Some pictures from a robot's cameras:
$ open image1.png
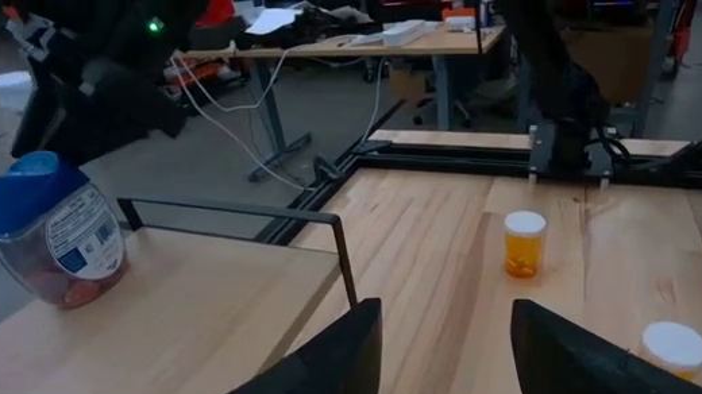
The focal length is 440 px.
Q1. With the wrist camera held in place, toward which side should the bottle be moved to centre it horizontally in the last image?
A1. right

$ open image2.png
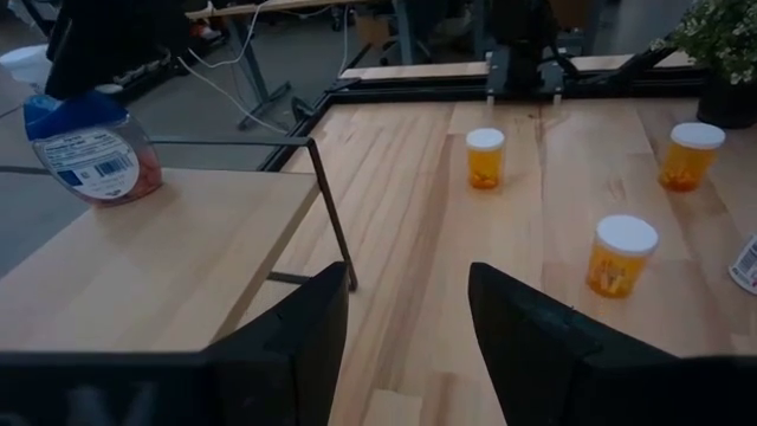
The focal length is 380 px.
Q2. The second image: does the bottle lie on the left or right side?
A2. left

